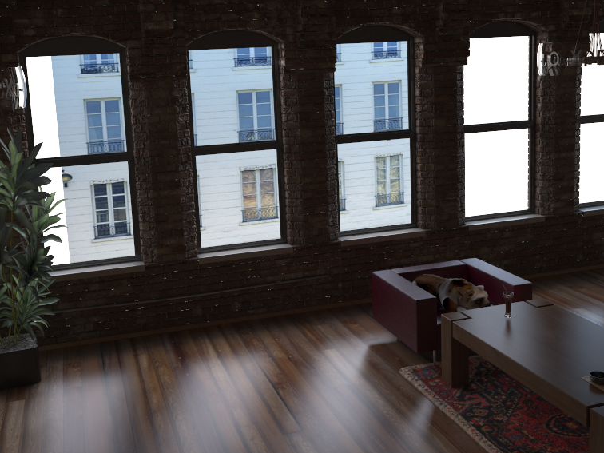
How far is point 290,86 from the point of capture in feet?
22.3

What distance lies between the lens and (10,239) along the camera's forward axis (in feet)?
18.4

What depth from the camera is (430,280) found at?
6210 millimetres

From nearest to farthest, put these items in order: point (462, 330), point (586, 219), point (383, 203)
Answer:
point (462, 330), point (383, 203), point (586, 219)

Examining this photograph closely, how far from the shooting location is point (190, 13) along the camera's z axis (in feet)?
20.6

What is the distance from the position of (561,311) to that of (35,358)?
13.6 feet

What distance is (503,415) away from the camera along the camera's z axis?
200 inches

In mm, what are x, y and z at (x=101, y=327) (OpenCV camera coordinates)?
(-1877, 949, 6644)

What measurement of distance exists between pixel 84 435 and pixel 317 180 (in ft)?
10.7

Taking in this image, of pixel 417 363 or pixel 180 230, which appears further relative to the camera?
pixel 180 230

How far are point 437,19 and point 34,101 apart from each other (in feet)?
13.0

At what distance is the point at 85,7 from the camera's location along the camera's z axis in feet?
19.6

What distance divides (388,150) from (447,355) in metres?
2.61

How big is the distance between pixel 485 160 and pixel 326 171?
1923 millimetres

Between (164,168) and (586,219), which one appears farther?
(586,219)

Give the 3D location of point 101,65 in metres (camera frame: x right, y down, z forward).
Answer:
(-1.85, -1.47, 6.34)

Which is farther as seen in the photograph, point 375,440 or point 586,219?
point 586,219

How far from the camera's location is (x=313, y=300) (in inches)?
287

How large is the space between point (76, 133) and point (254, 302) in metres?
2.38

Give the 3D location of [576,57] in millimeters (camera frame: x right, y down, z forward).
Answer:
(1922, -1189, 4980)

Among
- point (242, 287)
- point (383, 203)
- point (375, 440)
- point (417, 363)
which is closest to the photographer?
point (375, 440)

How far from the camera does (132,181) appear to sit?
661 centimetres

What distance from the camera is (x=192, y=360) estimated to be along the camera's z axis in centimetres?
618
